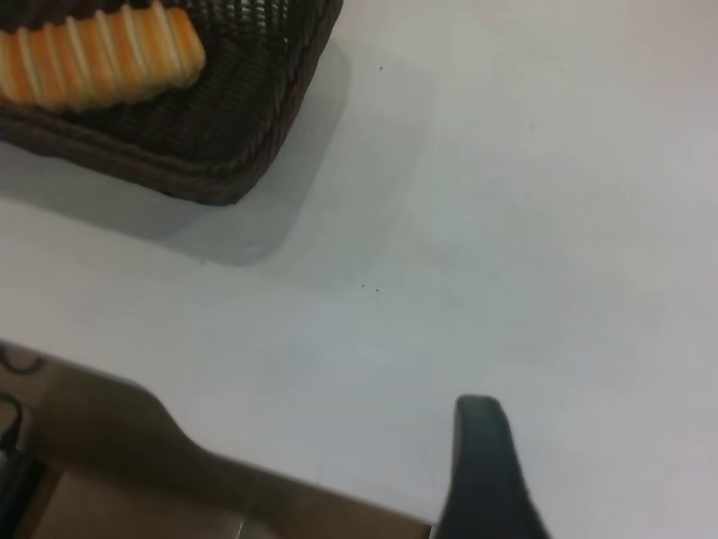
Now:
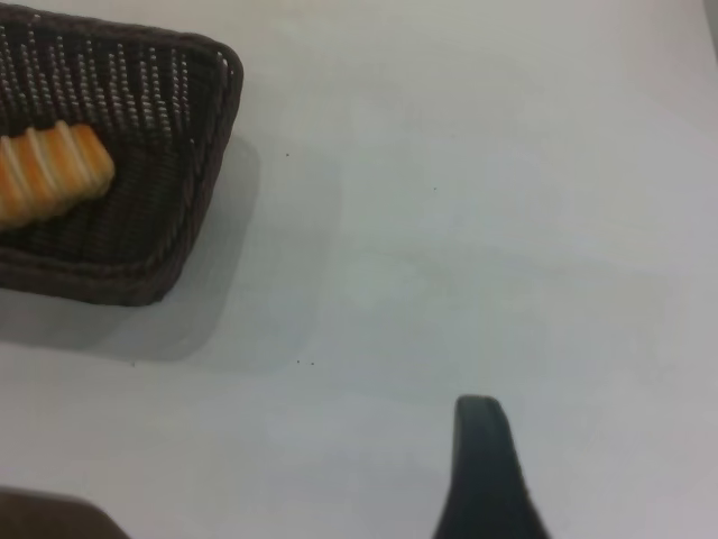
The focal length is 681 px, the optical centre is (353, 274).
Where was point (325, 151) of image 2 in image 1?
[423, 68]
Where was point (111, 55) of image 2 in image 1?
out of view
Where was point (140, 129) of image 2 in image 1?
[235, 21]
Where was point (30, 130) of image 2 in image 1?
[126, 7]
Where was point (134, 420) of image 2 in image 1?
[197, 317]
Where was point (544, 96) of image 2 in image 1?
[671, 37]
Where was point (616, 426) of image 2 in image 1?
[683, 402]
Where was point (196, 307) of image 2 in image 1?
[270, 215]
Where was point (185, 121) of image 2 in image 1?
[282, 18]
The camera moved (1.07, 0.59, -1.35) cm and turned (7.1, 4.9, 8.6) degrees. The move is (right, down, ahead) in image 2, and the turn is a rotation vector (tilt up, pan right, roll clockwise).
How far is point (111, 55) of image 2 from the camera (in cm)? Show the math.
Match in image 1: out of view, so can't triangulate
Estimated depth ≈ 46.3 cm
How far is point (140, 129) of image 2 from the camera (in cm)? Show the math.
Match in image 1: (235, 21)
Lens distortion: small
With the camera's turn undone = (235, 21) rotated by (-7.1, -4.9, -8.6) degrees = (149, 133)
Parallax in x = 149 − 140 = 9 px, too small to triangulate
Estimated depth ≈ 51.1 cm
